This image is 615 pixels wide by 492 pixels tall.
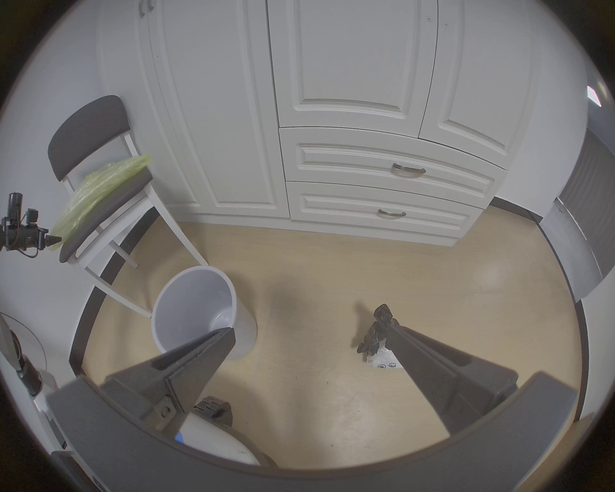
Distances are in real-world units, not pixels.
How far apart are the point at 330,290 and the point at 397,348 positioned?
51.5cm

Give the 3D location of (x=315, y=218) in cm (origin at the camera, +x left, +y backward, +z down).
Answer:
(-3.6, -67.2, -11.5)

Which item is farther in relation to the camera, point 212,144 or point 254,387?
point 212,144

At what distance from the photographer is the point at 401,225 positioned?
61.8 cm

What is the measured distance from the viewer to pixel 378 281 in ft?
1.935

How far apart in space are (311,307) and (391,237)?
18.17 inches

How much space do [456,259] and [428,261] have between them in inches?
7.17

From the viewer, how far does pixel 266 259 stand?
671 mm

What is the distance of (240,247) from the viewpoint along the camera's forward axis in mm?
721

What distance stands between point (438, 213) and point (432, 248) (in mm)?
212

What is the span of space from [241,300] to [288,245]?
29.6cm

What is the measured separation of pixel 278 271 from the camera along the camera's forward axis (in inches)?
25.03

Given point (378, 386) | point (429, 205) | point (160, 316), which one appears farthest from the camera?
point (429, 205)

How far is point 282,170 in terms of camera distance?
0.523 m

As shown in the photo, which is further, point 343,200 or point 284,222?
point 284,222

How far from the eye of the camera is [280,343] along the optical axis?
18.40 inches

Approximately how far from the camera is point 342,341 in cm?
46.4

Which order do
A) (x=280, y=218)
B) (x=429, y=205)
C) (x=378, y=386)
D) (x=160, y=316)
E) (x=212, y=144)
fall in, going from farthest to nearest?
1. (x=280, y=218)
2. (x=429, y=205)
3. (x=212, y=144)
4. (x=378, y=386)
5. (x=160, y=316)

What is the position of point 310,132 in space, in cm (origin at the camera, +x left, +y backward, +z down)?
(-1.1, -40.8, -32.0)

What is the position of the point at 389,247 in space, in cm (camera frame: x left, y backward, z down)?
(-36.4, -68.7, 0.6)

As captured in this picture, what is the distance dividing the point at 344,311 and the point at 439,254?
0.540m

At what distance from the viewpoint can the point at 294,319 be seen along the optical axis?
0.515m

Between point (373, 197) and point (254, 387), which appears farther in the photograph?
point (373, 197)
